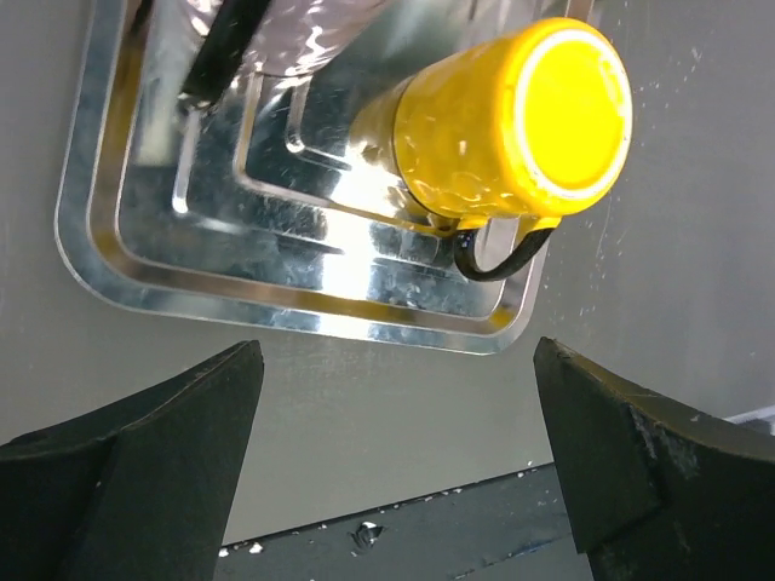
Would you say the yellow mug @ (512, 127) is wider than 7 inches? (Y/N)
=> N.
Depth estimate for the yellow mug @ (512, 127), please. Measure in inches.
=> 7.3 inches, roughly.
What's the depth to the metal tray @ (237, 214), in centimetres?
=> 22.5 centimetres, roughly.
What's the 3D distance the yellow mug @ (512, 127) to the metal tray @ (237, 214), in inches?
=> Straight line: 5.1 inches.
